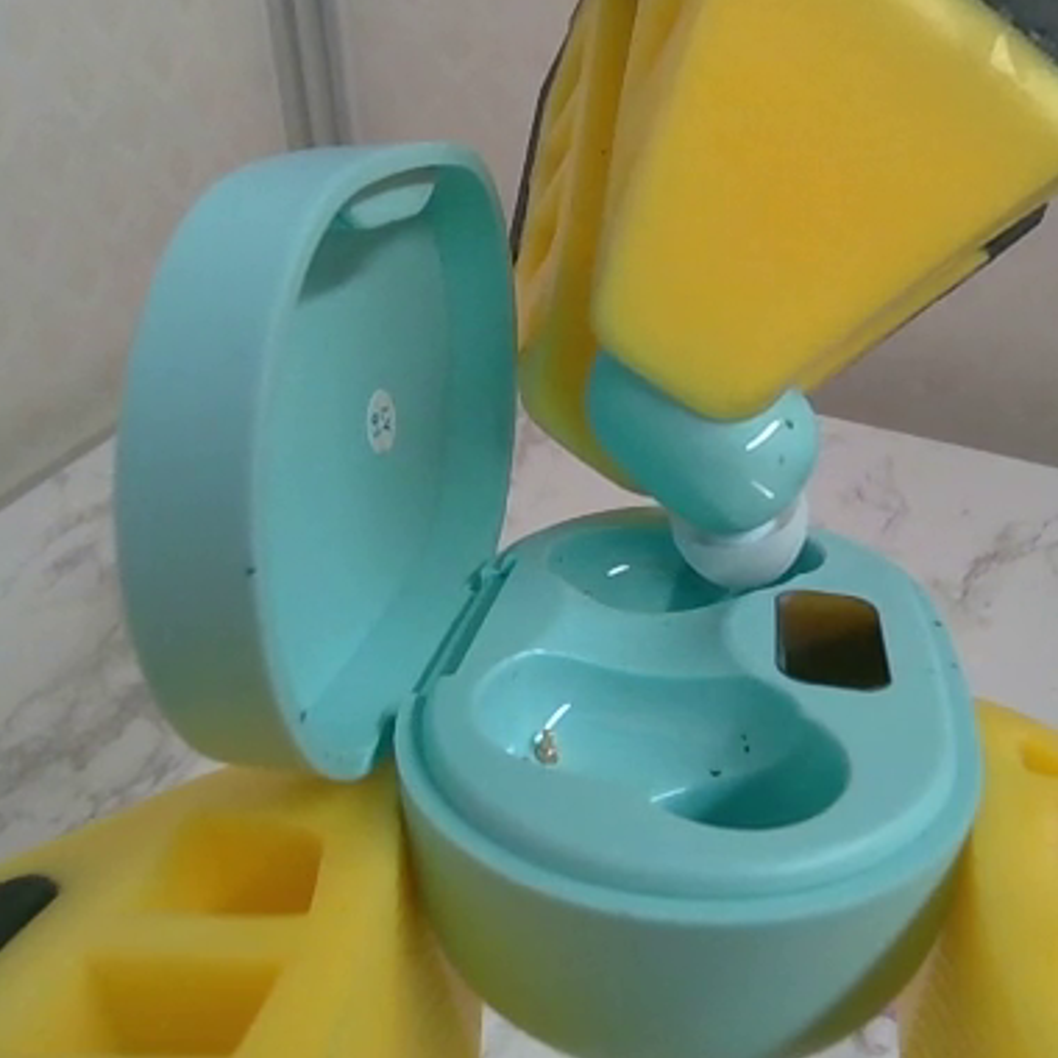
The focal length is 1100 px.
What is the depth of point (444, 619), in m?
0.088
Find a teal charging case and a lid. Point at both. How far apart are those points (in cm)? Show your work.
Teal charging case: at (775, 864), depth ≈ 5.7 cm
Lid: at (324, 396), depth ≈ 7.8 cm
Gap across the image ≈ 4.0 cm
Depth gap = 7.8 - 5.7 = 2.1 cm
Straight-line distance = √(gap across the image² + depth gap²) = √(4.0² + 2.1²) = 4.5 cm
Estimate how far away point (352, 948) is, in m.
0.058
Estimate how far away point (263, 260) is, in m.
0.057
